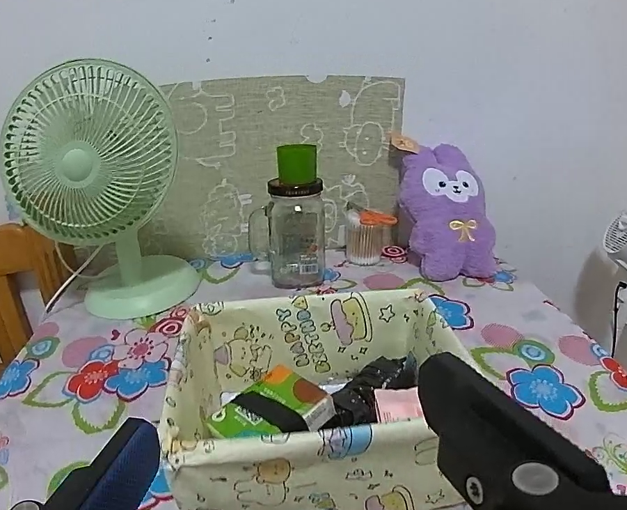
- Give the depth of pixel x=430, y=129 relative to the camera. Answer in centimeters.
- 67.2 centimeters
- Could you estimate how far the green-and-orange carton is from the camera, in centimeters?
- 27.2 centimeters
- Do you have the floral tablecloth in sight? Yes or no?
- yes
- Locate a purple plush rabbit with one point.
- x=451, y=214
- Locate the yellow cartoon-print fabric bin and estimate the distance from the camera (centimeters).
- x=260, y=475, 20.8 centimeters
